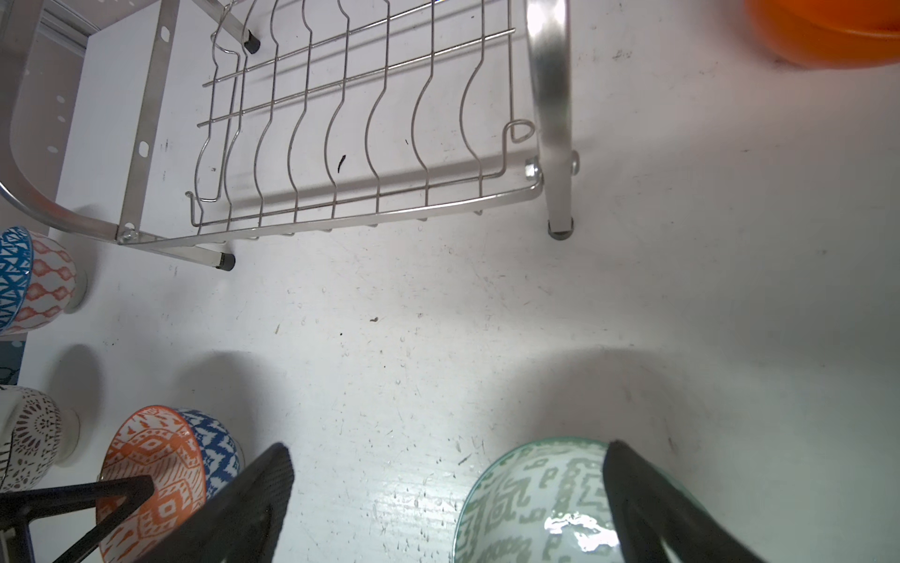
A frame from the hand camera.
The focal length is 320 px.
* **gripper advance to level with the orange-white patterned bowl near x=170, y=444 (millimeters):** 112
* **fingertip proximity winner the rack near x=363, y=124 vs the plain orange bowl near x=823, y=34:** plain orange bowl
